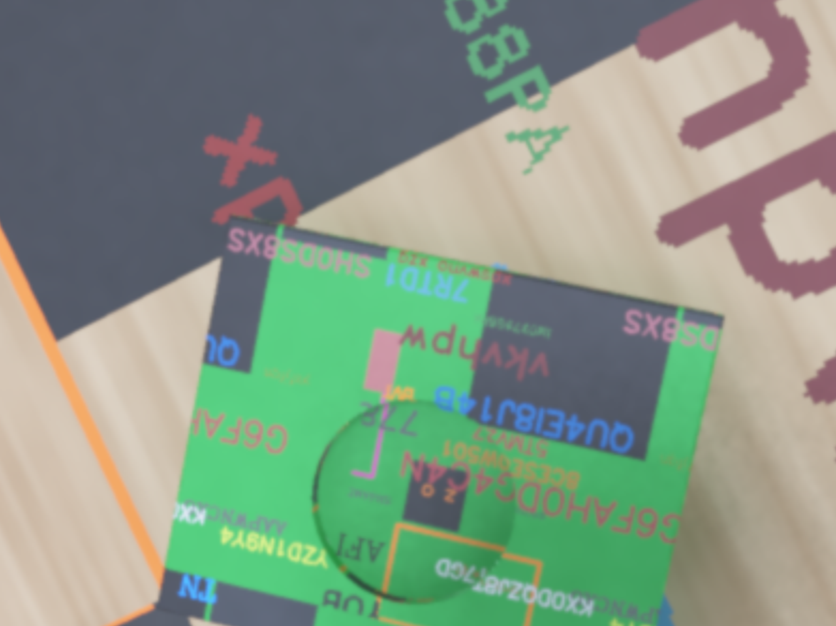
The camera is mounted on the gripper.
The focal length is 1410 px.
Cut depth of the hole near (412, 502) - 0.3 cm
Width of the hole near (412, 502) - 2.8 cm
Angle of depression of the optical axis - 80°
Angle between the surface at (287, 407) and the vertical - 90°
